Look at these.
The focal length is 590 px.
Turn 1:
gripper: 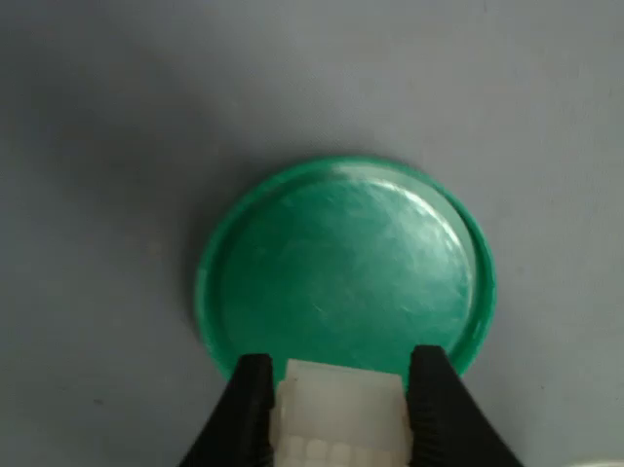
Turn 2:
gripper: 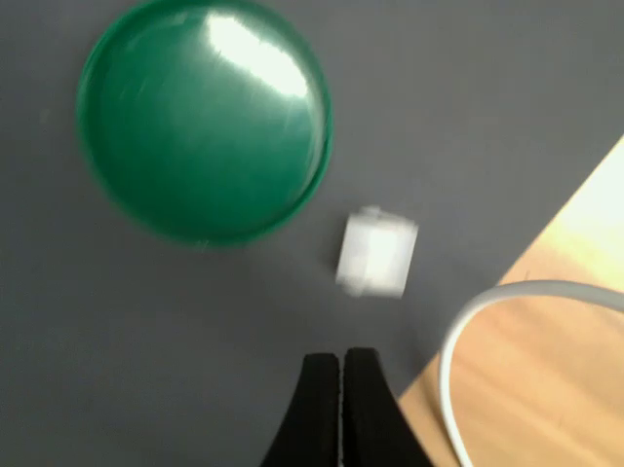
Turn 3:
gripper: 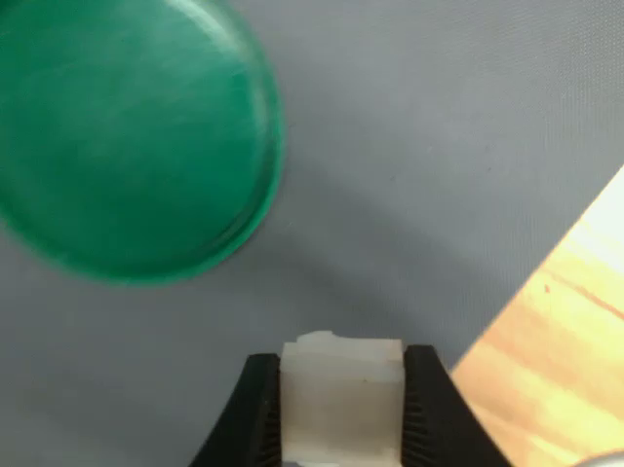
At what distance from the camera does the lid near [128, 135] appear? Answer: 6.4 inches.
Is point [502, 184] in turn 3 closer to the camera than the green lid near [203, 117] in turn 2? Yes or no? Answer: Yes.
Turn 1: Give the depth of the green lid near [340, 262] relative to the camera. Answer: 6.9 inches.
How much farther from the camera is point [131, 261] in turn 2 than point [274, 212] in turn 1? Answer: 2.0 inches.
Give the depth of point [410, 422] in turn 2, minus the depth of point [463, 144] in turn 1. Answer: 2.4 inches.
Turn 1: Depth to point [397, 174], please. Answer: 6.7 inches.
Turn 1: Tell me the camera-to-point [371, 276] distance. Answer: 7.0 inches.
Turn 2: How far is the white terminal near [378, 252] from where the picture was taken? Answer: 8.1 inches.
